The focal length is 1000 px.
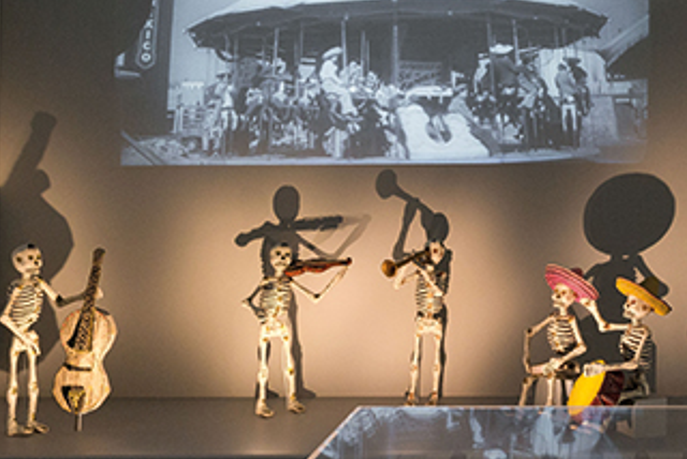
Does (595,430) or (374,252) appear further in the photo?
(374,252)

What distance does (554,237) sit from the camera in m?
3.96

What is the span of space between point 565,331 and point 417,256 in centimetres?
60

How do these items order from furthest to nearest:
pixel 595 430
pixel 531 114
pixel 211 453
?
pixel 531 114 → pixel 211 453 → pixel 595 430

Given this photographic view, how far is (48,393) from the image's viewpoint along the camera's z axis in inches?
173

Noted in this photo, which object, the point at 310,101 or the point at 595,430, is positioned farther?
the point at 310,101

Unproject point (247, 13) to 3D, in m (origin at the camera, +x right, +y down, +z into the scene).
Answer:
(-0.38, -0.88, 4.13)

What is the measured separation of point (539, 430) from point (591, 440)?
123mm

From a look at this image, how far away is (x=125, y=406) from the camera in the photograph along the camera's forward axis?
13.5ft

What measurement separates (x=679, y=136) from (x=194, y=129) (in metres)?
1.96

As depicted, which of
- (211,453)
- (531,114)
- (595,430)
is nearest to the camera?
(595,430)

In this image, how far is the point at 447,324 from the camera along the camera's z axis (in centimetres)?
402

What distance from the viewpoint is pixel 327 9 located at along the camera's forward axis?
13.3 ft

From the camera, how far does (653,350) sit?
374cm

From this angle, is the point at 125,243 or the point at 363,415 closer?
the point at 363,415

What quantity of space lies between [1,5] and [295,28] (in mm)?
1214

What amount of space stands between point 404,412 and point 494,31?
2.01 m

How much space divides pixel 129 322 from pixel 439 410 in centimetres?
216

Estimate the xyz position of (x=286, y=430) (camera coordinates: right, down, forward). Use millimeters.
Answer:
(-181, 686, 3609)

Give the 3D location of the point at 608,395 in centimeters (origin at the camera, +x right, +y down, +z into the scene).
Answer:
(82, 52, 305)

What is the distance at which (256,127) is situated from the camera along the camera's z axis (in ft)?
13.6

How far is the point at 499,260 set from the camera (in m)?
4.01

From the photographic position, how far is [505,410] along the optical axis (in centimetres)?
235
